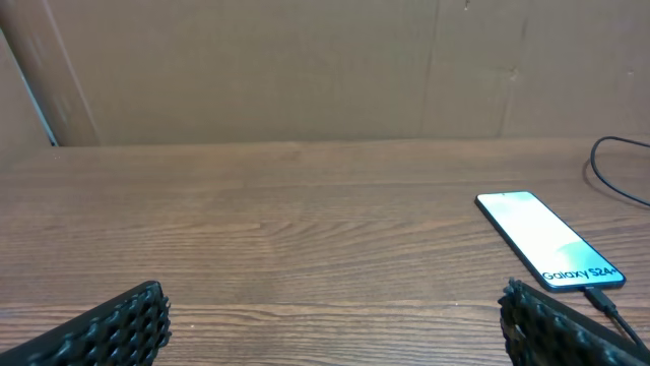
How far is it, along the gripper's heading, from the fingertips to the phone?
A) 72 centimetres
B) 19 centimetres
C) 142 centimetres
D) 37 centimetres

B) 19 centimetres

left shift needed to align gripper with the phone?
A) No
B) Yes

A) No

